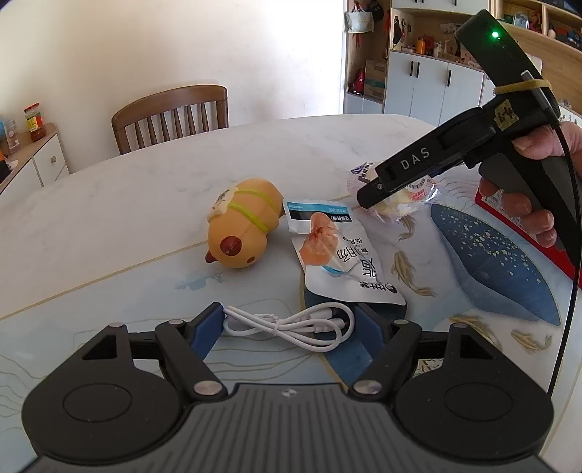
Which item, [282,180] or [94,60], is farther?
[94,60]

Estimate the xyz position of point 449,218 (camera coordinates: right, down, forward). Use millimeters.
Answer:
(172, -25, 254)

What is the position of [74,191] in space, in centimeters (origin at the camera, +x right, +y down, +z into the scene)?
(-31.8, -7.6, 30.8)

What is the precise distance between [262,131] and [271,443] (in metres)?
0.464

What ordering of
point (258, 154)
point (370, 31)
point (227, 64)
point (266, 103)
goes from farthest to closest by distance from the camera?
point (370, 31) → point (266, 103) → point (227, 64) → point (258, 154)

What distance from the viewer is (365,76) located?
93.89 inches

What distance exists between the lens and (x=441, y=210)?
0.874ft

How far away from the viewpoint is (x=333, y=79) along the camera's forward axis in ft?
3.769

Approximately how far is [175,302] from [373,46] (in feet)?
10.256

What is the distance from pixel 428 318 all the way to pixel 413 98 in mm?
2496

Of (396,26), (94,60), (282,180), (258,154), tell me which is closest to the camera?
(282,180)

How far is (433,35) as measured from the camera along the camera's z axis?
172.8cm

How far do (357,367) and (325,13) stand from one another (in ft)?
4.437

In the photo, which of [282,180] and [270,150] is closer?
[282,180]

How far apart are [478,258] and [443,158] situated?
0.421 feet

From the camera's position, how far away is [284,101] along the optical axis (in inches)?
44.07

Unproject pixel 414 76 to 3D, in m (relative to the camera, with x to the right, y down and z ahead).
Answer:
(1.106, -1.458, 1.878)

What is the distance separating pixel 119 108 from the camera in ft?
2.592

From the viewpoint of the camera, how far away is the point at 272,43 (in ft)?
3.005

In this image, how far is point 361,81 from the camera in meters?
2.467

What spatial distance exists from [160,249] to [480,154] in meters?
0.259

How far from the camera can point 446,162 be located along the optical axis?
143 mm

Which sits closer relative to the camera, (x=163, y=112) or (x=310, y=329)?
(x=310, y=329)
